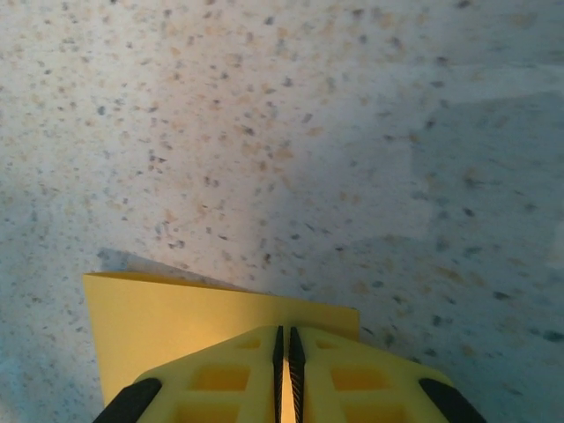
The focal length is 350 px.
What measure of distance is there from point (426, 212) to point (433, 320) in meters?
0.024

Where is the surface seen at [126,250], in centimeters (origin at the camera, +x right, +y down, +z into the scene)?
(-5.5, 1.3, 12.0)

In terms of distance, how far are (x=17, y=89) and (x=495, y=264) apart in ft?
0.571

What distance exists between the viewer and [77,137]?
12.3 centimetres

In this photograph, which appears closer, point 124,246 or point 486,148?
point 486,148

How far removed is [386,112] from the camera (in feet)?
0.246

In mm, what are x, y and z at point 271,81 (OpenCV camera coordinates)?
(-3, -33, 86)

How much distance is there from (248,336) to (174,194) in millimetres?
50

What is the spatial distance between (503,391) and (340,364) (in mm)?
36

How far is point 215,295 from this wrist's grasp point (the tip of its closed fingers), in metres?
0.026

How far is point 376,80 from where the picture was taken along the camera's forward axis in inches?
2.95

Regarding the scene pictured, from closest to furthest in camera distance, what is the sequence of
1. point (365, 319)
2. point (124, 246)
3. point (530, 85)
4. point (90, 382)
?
point (530, 85), point (365, 319), point (124, 246), point (90, 382)

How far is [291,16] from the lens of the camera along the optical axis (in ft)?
0.267

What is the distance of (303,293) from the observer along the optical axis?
9.1cm

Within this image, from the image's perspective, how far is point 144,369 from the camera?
0.403 feet

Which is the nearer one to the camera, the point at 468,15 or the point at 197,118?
the point at 468,15

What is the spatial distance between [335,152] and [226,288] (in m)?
0.051

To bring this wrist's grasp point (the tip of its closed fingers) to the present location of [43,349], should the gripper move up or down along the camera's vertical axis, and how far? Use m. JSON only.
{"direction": "down", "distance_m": 0.027}

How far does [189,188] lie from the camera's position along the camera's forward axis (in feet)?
0.339

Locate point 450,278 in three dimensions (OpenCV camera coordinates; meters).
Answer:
(0.036, 0.014, 0.074)

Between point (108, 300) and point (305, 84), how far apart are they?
4.00 inches

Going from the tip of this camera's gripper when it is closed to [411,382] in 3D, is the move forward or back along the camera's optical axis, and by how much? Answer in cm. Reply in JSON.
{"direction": "back", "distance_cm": 3.2}

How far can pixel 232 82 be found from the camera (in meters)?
0.091

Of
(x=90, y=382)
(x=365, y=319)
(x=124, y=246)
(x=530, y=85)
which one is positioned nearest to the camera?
(x=530, y=85)

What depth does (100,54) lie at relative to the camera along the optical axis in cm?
11.2

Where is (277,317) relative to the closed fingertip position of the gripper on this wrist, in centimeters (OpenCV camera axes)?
(-0.3, -0.6, 0.2)

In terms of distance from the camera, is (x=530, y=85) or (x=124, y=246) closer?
(x=530, y=85)
